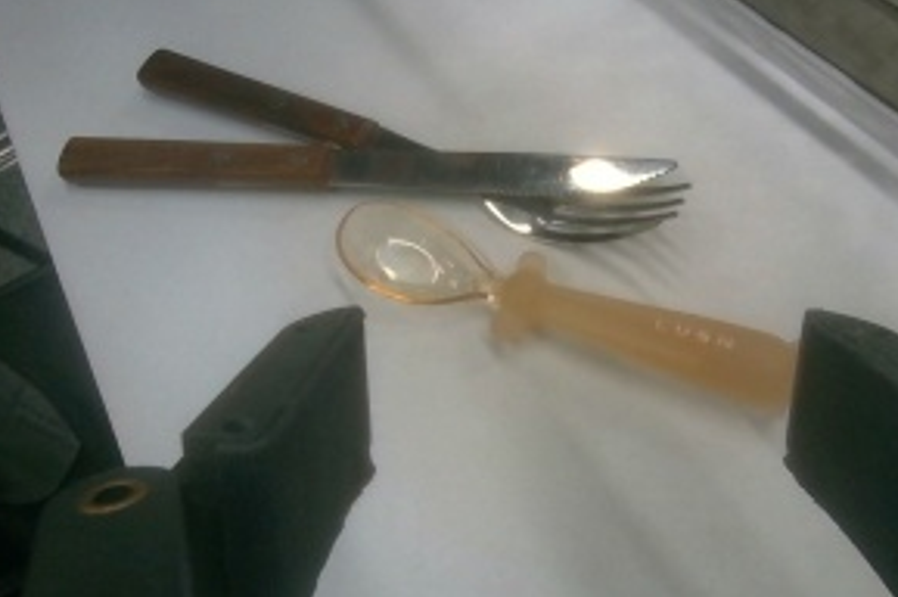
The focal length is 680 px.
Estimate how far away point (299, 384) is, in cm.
7.9
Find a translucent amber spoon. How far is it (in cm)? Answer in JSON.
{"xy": [405, 253], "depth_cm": 20.6}
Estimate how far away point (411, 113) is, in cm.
23.3
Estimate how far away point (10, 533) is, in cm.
23.9
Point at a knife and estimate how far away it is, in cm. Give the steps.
Position in the image: (100, 160)
Endpoints: (60, 160), (650, 177)
Apparent span = √((650 - 60)² + (177 - 160)²) = 590 px
Real span ≈ 19.6 cm
Depth = focal length · real span / apparent span = 680 · 19.6 / 590 = 22.6 cm
